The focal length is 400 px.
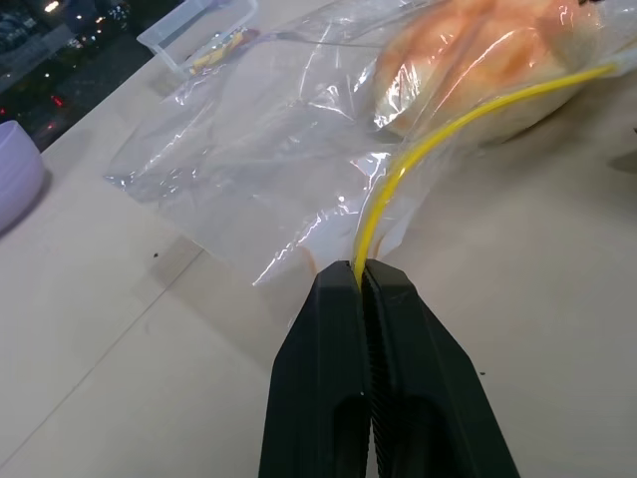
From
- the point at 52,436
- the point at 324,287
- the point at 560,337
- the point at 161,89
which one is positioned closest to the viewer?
the point at 324,287

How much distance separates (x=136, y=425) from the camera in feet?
0.497

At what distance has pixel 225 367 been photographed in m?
0.150

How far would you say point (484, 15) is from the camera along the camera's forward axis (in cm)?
15.2

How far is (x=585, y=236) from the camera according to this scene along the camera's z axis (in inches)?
4.82

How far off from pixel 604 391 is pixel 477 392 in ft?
0.196

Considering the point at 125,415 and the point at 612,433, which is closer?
the point at 612,433

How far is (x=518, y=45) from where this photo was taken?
0.143 meters

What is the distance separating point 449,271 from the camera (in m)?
0.135

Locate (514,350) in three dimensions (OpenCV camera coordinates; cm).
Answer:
(5.6, 3.2, 11.1)

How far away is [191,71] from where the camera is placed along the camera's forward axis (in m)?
0.364

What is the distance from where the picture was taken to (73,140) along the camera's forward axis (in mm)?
442

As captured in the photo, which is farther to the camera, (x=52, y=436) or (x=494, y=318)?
(x=52, y=436)

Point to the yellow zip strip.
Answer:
[408,159]

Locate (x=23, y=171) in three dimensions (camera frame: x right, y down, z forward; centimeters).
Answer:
(-25.1, -5.8, 32.9)

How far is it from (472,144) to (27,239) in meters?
0.338

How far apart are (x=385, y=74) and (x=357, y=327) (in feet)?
0.447

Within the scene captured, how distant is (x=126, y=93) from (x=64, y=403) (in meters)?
0.400
